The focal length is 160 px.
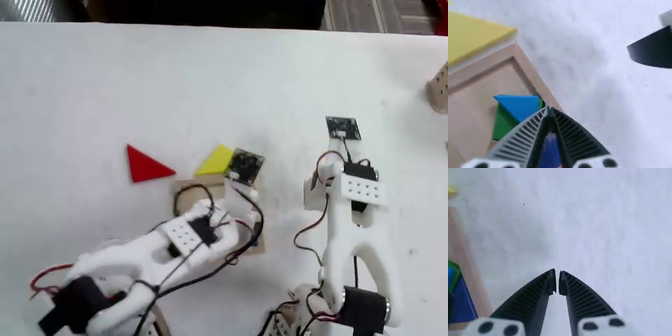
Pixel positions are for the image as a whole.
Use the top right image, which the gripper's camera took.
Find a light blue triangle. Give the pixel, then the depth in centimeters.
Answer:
(518, 104), 12.4 centimeters

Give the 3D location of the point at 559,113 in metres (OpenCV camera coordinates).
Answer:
(-0.001, 0.021, 0.113)

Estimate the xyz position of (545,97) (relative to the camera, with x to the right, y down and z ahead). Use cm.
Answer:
(-1.3, 1.2, 13.9)

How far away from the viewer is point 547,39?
15.7 centimetres

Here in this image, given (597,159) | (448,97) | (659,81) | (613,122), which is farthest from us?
(659,81)

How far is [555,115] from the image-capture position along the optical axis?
4.38 inches

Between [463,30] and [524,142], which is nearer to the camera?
[524,142]

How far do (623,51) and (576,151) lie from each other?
134 millimetres

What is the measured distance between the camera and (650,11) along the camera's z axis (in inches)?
7.74

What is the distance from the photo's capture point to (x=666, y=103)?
176mm

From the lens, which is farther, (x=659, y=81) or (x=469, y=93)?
(x=659, y=81)

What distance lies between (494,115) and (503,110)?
1.1cm

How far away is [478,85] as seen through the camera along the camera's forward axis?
13.2cm

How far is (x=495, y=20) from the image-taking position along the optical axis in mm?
148

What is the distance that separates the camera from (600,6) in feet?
0.590

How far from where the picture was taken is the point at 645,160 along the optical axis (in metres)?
0.158

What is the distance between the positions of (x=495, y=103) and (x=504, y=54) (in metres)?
0.043

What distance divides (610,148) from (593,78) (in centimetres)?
6.9
